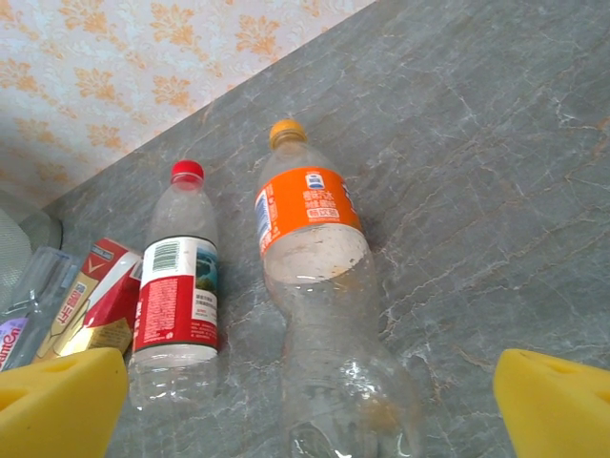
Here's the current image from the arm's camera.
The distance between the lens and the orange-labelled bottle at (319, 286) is 8.1 in.
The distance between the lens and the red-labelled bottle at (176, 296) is 11.1 in.
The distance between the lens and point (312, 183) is 9.5 in.
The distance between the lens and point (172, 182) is 14.5 in.
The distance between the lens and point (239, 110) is 17.8 in.
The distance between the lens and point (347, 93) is 14.2 in.
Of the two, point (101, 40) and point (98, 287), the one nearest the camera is point (98, 287).
